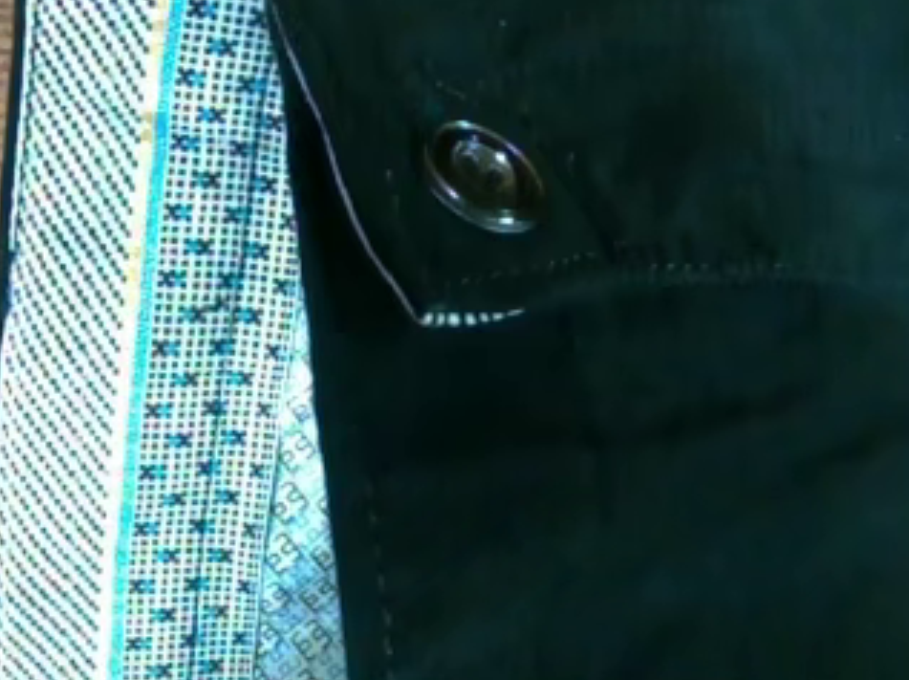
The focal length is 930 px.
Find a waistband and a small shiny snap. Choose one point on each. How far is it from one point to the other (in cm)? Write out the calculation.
Waistband: pixel (150, 437), depth ≈ 15.0 cm
Small shiny snap: pixel (477, 176), depth ≈ 16.6 cm
Gap in the image plane ≈ 7.1 cm
Depth gap = 16.6 - 15.0 = 1.6 cm
Distance = sqrt(gap in the image plane^2 + depth gap^2) = sqrt(7.1^2 + 1.6^2) = 7.3 cm
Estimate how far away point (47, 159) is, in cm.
13.7
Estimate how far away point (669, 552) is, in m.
0.188
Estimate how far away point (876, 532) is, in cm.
20.5
